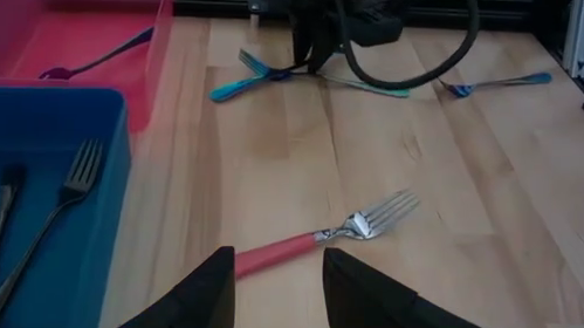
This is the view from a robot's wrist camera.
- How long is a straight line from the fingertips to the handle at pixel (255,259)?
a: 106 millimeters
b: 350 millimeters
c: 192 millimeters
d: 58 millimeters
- c: 192 millimeters
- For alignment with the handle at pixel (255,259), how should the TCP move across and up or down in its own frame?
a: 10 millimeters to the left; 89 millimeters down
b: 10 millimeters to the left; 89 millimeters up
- a: 10 millimeters to the left; 89 millimeters down
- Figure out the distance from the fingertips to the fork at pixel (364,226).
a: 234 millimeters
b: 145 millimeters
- a: 234 millimeters
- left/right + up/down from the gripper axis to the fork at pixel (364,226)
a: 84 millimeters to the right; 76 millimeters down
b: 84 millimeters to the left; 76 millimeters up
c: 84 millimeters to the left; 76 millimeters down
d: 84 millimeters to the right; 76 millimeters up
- a: 84 millimeters to the right; 76 millimeters down
